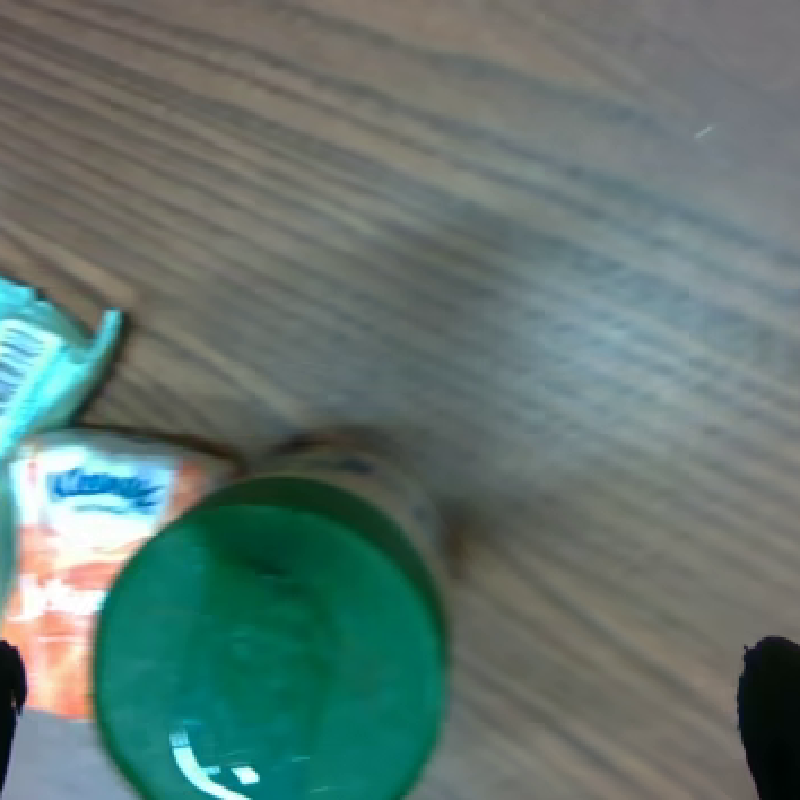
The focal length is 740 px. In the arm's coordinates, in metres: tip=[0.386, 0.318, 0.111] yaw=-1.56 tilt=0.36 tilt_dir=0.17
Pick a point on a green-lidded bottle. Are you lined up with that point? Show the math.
Green-lidded bottle: pixel (272, 642)
Where the gripper would land: (403, 594)
Gap right in the image ≈ -0.022 m
Gap up in the image ≈ -0.010 m
Image right, in the arm's axes = (cos(yaw), sin(yaw)) = (cos(-1.56), sin(-1.56)) = (0.011, -1.000)
Image up, in the arm's axes = (-sin(yaw), cos(yaw)) = (1.000, 0.011)
Move = gap right * image right + gap up * image up = -0.022 * (0.011, -1.000) + (-0.010) * (1.000, 0.011) = (-0.010, 0.022) m
Goal = tip + move = (0.386, 0.318) + (-0.010, 0.022) = (0.376, 0.340) m
Distance to move = sqrt((-0.010)^2 + 0.022^2) = 0.024 m
Lined up (within 0.02 m)? 0.024 >= 0.02, so no
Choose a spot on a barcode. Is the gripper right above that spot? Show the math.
Barcode: pixel (21, 346)
Where the gripper would land: (403, 594)
Gap right in the image ≈ -0.103 m
Gap up in the image ≈ 0.042 m
Image right, in the arm's axes = (cos(yaw), sin(yaw)) = (cos(-1.56), sin(-1.56)) = (0.011, -1.000)
Image up, in the arm's axes = (-sin(yaw), cos(yaw)) = (1.000, 0.011)
Move = gap right * image right + gap up * image up = -0.103 * (0.011, -1.000) + 0.042 * (1.000, 0.011) = (0.041, 0.103) m
Goal = tip + move = (0.386, 0.318) + (0.041, 0.103) = (0.427, 0.421) m
Distance to move = sqrt(0.041^2 + 0.103^2) = 0.111 m
Lined up (within 0.02 m)? 0.111 >= 0.02, so no
